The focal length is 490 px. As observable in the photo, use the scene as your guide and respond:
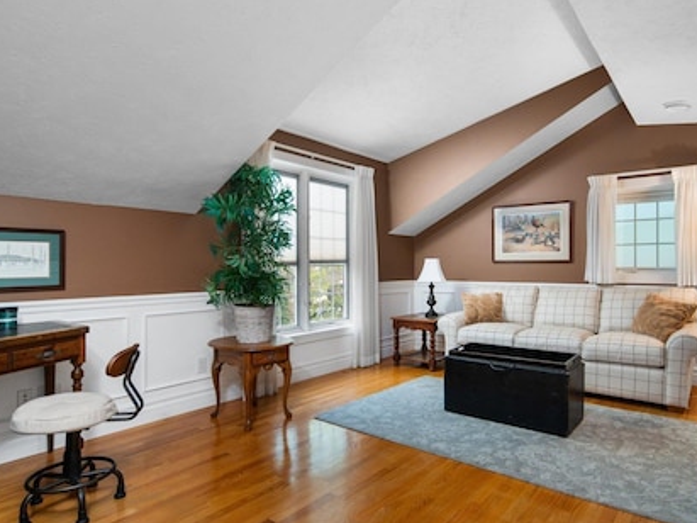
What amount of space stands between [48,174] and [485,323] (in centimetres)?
388

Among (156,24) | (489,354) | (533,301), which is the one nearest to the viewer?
(156,24)

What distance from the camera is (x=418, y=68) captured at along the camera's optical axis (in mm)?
3886

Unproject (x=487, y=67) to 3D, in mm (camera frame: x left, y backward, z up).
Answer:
(-1176, -3987, 1636)

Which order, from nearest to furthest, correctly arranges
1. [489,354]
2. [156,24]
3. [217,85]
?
[156,24], [217,85], [489,354]

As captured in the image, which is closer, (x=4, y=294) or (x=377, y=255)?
(x=4, y=294)

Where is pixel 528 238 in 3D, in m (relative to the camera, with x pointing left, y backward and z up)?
(-2.03, -5.40, 0.27)

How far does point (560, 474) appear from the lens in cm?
267

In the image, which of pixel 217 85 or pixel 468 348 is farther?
pixel 468 348

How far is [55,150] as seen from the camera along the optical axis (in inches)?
115

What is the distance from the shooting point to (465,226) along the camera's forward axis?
5907 mm

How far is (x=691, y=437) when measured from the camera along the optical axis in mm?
3144

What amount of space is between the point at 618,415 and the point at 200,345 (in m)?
3.24

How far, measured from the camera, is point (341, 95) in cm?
417

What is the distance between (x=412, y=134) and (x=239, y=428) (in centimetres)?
331

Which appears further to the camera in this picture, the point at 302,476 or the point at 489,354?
the point at 489,354

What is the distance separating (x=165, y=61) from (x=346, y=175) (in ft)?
9.34

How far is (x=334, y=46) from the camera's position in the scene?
9.09ft

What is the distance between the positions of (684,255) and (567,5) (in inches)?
102

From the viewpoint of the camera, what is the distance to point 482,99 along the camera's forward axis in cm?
457

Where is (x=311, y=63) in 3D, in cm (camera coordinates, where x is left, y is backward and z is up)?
(21, -285, 116)

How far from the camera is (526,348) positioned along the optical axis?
13.3ft

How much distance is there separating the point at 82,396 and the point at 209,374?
1530 mm
